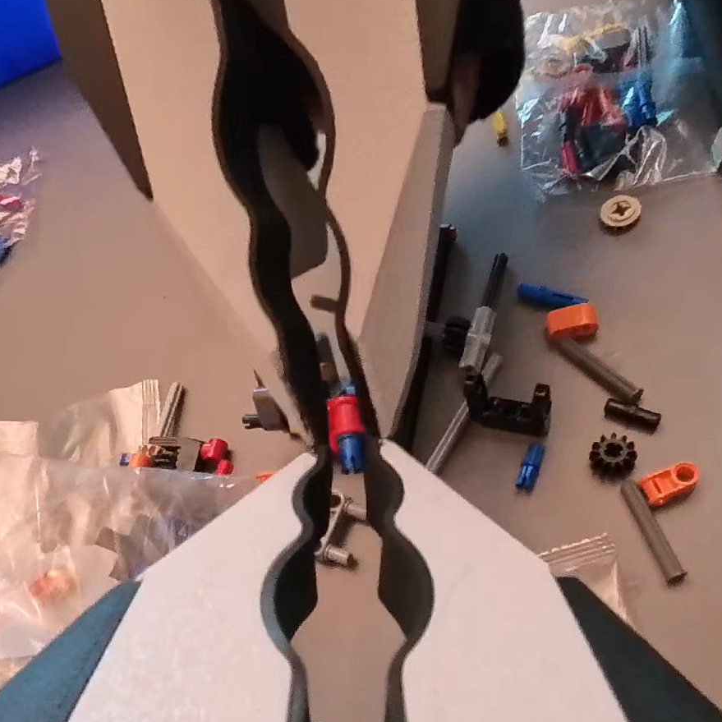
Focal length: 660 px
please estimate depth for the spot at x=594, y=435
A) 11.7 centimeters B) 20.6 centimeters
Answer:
B)
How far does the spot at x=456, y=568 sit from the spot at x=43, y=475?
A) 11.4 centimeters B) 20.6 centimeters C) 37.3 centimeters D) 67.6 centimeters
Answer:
B)
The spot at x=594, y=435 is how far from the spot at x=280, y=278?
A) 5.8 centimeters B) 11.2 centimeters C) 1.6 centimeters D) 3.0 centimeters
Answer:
B)
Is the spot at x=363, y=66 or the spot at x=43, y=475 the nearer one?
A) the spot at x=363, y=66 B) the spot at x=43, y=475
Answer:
A)
